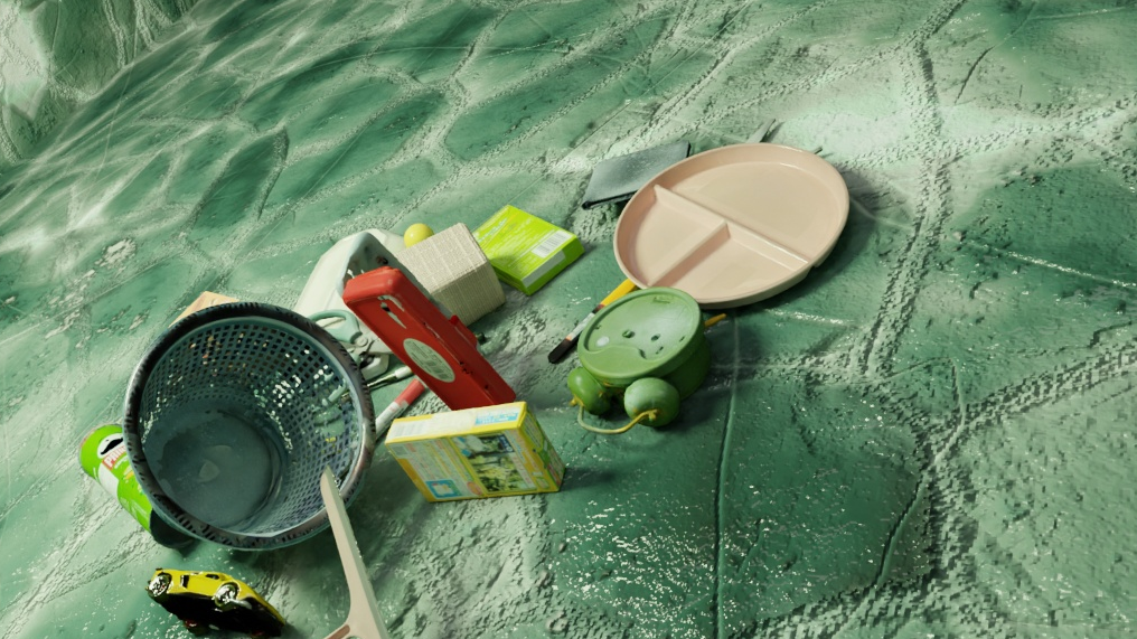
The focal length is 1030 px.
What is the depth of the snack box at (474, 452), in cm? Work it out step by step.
Edge pixels: (393, 457), (551, 442)
Actual span across the line of sight ≈ 14.0 cm
Span in the image = √((551 - 393)² + (457 - 442)²) = 159 px
Depth = focal length × actual span / span in the image = 1030 × 14.0 / 159 = 90.7 cm
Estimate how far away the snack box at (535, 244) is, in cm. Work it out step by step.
Edge pixels: (500, 209), (555, 276)
Actual span across the line of sight ≈ 10.2 cm
Span in the image = √((555 - 500)² + (276 - 209)²) = 87 px
Depth = focal length × actual span / span in the image = 1030 × 10.2 / 87 = 120.8 cm
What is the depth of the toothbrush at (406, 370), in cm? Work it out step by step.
Edge pixels: (332, 401), (485, 337)
Actual span across the line of sight ≈ 18.2 cm
Span in the image = √((485 - 332)² + (401 - 337)²) = 166 px
Depth = focal length × actual span / span in the image = 1030 × 18.2 / 166 = 112.9 cm
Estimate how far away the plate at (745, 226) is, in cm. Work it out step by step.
Edge pixels: (618, 264), (847, 187)
Actual span across the line of sight ≈ 24.0 cm
Span in the image = √((847 - 618)² + (264 - 187)²) = 242 px
Depth = focal length × actual span / span in the image = 1030 × 24.0 / 242 = 102.1 cm
